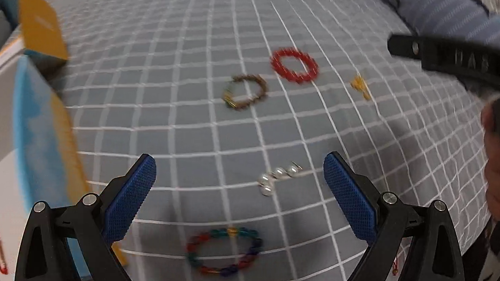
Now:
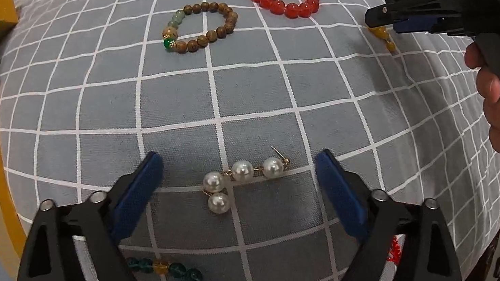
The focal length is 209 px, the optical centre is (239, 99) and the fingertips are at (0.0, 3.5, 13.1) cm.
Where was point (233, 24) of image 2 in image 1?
[265, 90]
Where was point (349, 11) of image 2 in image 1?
[339, 74]
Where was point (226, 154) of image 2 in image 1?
[269, 164]
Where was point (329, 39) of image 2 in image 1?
[324, 98]
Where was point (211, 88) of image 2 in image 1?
[258, 130]
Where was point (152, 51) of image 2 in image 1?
[218, 107]
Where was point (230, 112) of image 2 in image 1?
[269, 142]
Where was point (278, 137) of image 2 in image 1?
[295, 155]
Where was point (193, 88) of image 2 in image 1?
[247, 130]
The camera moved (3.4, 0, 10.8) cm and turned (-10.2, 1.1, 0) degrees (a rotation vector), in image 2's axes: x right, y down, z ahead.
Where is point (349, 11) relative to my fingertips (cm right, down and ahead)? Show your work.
Match in image 1: (339, 74)
Lens distortion: too large to triangulate
Depth ≈ 19.0 cm
Right of the camera ≈ 12.0 cm
Down from the camera ≈ -9.6 cm
Offset = (right, down, depth) - fingertips = (12.0, -9.6, 19.0) - (0.0, 3.5, 13.1) = (12.0, -13.1, 5.9) cm
Between the fingers? no
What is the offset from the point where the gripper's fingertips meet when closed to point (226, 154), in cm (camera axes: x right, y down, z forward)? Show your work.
Match in image 1: (269, 164)
Lens distortion: small
With the camera's turn undone = (269, 164) rotated by (10.2, -1.1, 0) degrees = (264, 125)
Shift in x = 264 - 226 = 38 px
Pixels from centre = 264 - 239 = 25 px
Depth = (focal length × move right - pixels from centre × move ahead) / shift = (209 × 3.4 - 25 × 10.8) / 38 = (710.6 - 270) / 38 = 440.6 / 38 = 11.6 cm
Right of the camera = (x - centre x) × depth / focal length = (226 - 239) × 11.6 / 209 = -0.7 cm
Down from the camera = (y - centre y) × depth / focal length = (154 - 99) × 11.6 / 209 = 3.1 cm
Offset = (right, down, depth) - fingertips = (-0.7, 3.1, 11.6) - (0.0, 3.5, 13.1) = (-0.7, -0.4, -1.5) cm
Between the fingers? yes
